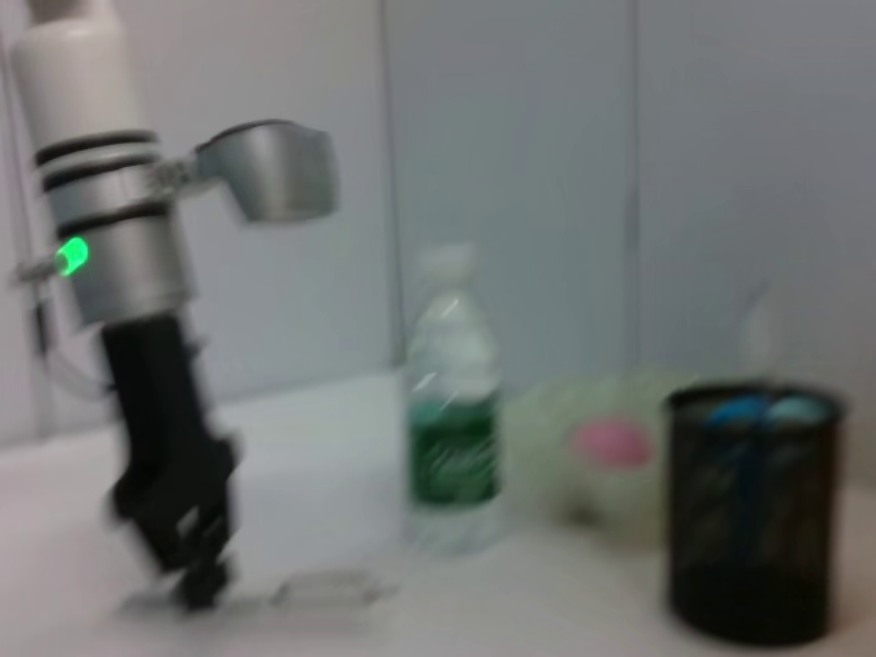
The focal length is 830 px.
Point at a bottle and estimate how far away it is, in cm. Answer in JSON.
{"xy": [455, 468], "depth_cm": 48.2}
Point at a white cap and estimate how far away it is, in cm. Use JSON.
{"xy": [448, 263], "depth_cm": 48.1}
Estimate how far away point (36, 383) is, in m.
0.815
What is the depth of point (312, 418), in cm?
84.1
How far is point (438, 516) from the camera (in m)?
0.490
